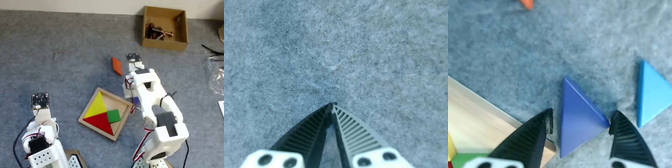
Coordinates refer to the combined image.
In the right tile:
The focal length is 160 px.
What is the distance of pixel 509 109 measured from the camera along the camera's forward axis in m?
0.119

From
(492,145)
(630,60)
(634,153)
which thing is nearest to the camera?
(634,153)

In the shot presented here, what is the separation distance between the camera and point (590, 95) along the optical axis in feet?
0.373

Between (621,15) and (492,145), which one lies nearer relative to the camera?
(621,15)

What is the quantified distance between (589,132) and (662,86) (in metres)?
0.057

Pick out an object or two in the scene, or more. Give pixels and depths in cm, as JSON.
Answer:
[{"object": "light blue triangle", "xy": [651, 95], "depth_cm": 10.3}, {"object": "dark blue triangle", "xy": [579, 119], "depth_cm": 11.1}]

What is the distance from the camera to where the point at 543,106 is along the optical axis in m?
0.118

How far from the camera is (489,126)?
0.399 feet

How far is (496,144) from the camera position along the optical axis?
0.419 ft

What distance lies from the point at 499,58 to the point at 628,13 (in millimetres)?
87

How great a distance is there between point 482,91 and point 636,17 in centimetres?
11.5

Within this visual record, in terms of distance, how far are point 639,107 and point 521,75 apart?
84 mm

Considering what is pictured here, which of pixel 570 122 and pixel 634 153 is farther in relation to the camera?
pixel 570 122

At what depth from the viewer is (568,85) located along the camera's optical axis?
103mm

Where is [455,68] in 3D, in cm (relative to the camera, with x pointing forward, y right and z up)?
(11.0, -7.6, 1.1)

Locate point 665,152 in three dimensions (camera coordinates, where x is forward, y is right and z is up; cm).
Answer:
(12.8, 8.2, -5.6)

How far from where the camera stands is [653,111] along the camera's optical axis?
0.350 feet

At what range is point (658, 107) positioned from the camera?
106 millimetres
